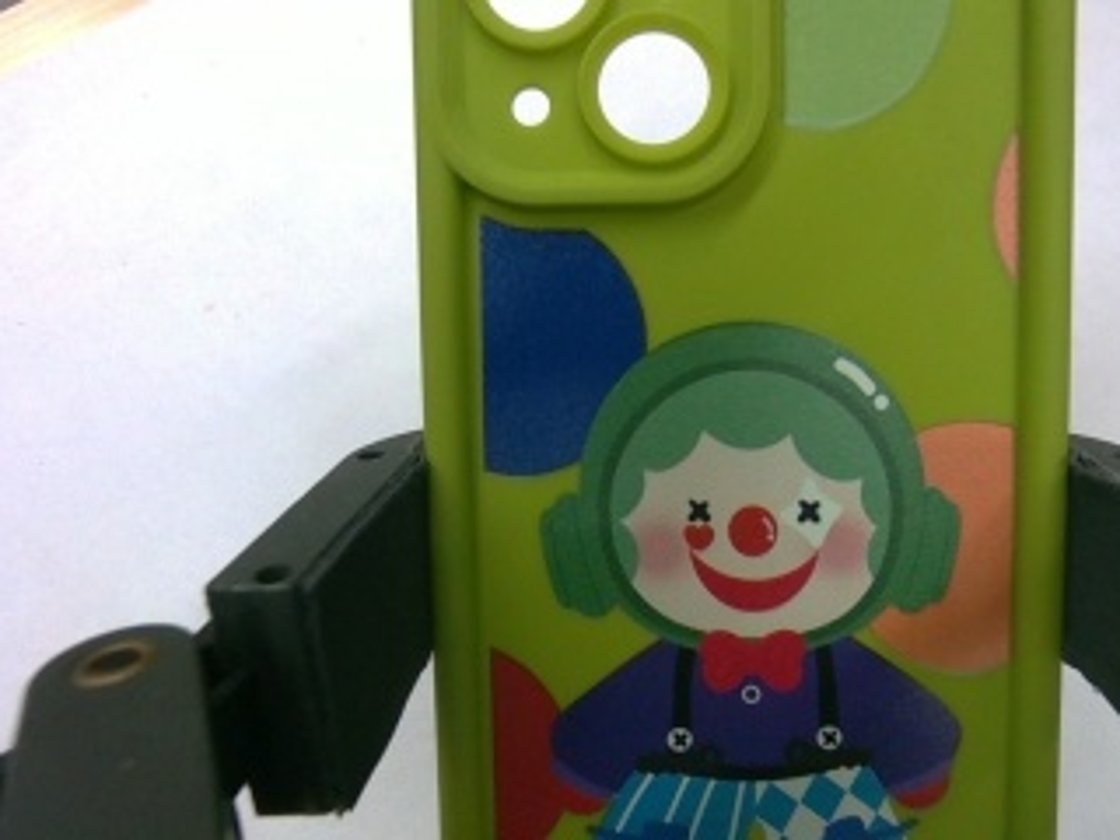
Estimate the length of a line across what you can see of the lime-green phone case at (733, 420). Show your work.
True size ≈ 6.8 cm
Edges: (428, 420), (1062, 420)
Size in the image = 1062 - 428 = 634 px
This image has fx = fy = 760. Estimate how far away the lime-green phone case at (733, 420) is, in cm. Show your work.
Depth = focal length · true size / size in the image = 760 · 6.8 / 634 = 8.2 cm
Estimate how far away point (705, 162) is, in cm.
7.6
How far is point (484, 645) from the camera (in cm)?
8.4
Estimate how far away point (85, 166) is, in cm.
24.8
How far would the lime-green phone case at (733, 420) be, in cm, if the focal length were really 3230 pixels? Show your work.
Depth = focal length · true size / size in the image = 3230 · 6.8 / 634 = 34.6 cm
